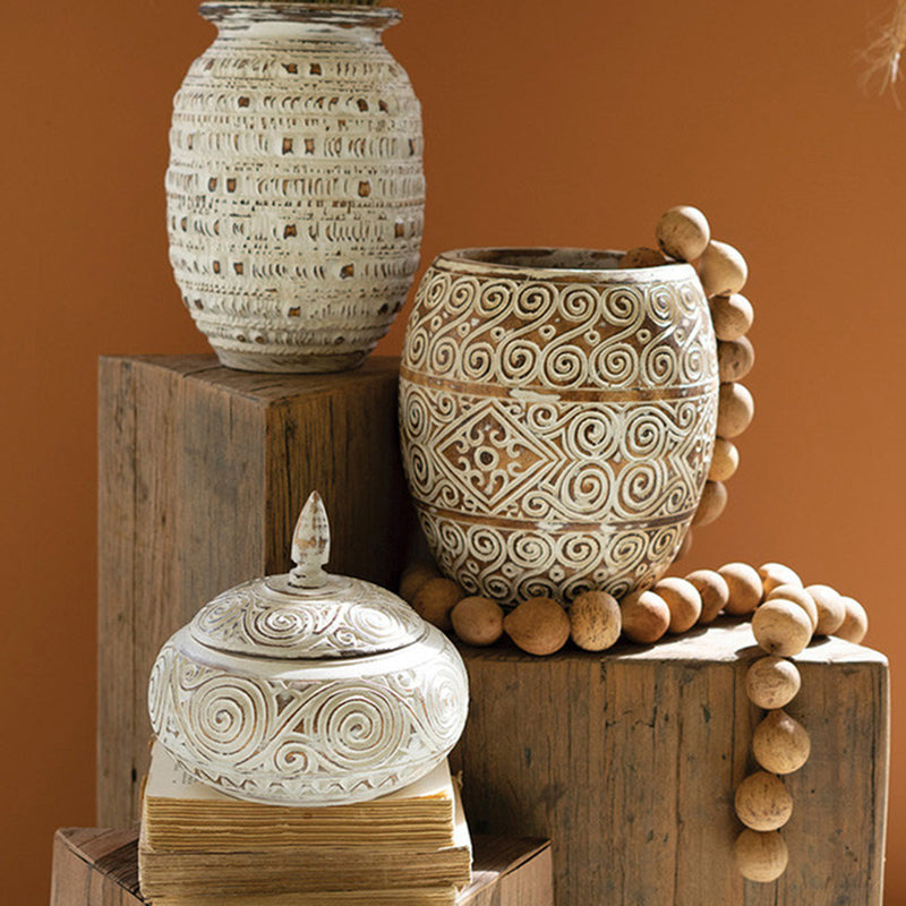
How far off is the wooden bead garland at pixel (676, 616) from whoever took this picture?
1479 millimetres.
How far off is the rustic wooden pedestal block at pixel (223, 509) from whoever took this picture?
1480 millimetres.
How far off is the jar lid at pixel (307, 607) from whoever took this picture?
1282 millimetres.
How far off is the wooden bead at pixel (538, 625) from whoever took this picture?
1432 millimetres.
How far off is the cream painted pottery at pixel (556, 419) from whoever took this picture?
1401 millimetres.
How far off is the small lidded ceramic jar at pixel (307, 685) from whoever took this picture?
1244 millimetres.
